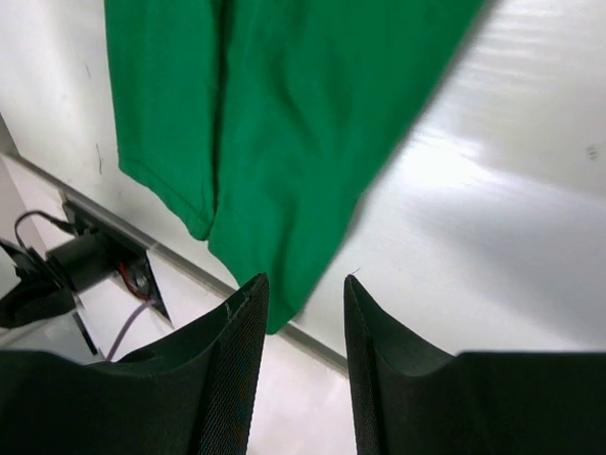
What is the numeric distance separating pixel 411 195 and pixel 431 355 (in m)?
0.131

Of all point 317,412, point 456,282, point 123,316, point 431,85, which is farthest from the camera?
point 123,316

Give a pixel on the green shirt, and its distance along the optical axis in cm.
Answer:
(292, 90), 20.7 cm

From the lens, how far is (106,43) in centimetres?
29.8

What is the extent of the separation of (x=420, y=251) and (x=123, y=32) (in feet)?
0.817

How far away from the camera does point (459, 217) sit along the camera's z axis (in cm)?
18.5

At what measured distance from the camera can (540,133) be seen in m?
0.146

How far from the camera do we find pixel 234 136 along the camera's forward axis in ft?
0.834

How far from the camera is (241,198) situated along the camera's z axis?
27.7 centimetres

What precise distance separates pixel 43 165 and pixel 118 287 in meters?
0.196

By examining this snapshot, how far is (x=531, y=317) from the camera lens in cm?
18.4

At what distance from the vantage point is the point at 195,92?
0.257 meters

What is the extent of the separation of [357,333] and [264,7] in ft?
0.545

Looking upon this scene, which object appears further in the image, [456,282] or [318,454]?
[318,454]

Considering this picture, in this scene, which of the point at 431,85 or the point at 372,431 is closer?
the point at 372,431

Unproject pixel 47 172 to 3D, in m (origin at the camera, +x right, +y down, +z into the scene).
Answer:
(-0.351, -0.076, 0.563)

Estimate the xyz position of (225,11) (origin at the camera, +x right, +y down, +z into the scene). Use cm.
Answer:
(-4.2, -11.7, 21.8)

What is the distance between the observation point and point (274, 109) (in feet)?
0.723

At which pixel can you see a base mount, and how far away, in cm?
[78,256], 46.7 cm
